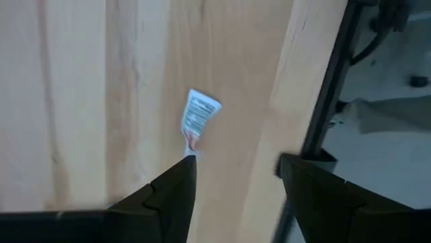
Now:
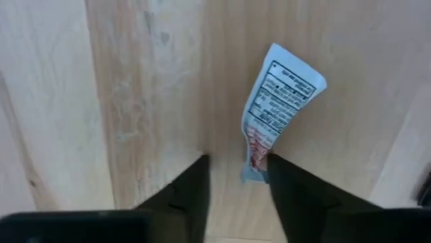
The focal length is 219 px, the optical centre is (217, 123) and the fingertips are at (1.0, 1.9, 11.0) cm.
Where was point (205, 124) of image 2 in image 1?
[162, 127]
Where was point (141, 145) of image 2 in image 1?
[127, 139]
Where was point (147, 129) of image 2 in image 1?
[131, 130]
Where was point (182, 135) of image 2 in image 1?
[150, 134]
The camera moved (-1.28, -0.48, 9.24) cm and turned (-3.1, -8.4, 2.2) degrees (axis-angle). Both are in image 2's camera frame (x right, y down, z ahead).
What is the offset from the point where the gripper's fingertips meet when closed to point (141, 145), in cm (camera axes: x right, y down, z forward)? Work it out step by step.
Match in image 1: (127, 139)
Lens distortion: small
With the camera's turn undone = (127, 139) rotated by (3.1, 8.4, -2.2) degrees = (163, 129)
Shift in x = 163 - 141 = 22 px
Pixels from centre = 163 - 217 = -54 px
Depth = (focal length * move right - pixels from centre * move ahead) / shift = (219 * (-1.28) - (-54) * 9.24) / 22 = (-280.32 - (-498.96)) / 22 = 218.64 / 22 = 9.9 cm
Right of the camera = (x - centre x) * depth / focal length = (141 - 217) * 9.9 / 219 = -3.4 cm
Down from the camera = (y - centre y) * depth / focal length = (145 - 123) * 9.9 / 219 = 1.0 cm
From the fingertips = (right, down, depth) - fingertips = (-3.4, 1.0, 9.9) - (1.0, 1.9, 11.0) = (-4.4, -0.9, -1.1) cm
Would closing now pinch that exact spot? maybe
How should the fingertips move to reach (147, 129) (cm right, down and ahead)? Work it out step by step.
Match in image 1: (131, 130)
Lens distortion: small
With the camera's turn undone = (131, 130) rotated by (3.1, 8.4, -2.2) degrees = (166, 121)
Shift in x = 166 - 147 = 19 px
Pixels from centre = 166 - 217 = -51 px
Depth = (focal length * move right - pixels from centre * move ahead) / shift = (219 * (-1.28) - (-51) * 9.24) / 19 = (-280.32 - (-471.24)) / 19 = 190.92 / 19 = 10.0 cm
Right of the camera = (x - centre x) * depth / focal length = (147 - 217) * 10.0 / 219 = -3.2 cm
Down from the camera = (y - centre y) * depth / focal length = (129 - 123) * 10.0 / 219 = 0.3 cm
From the fingertips = (right, down, depth) - fingertips = (-3.2, 0.3, 10.0) - (1.0, 1.9, 11.0) = (-4.2, -1.6, -1.0) cm
Would closing now pinch that exact spot? no
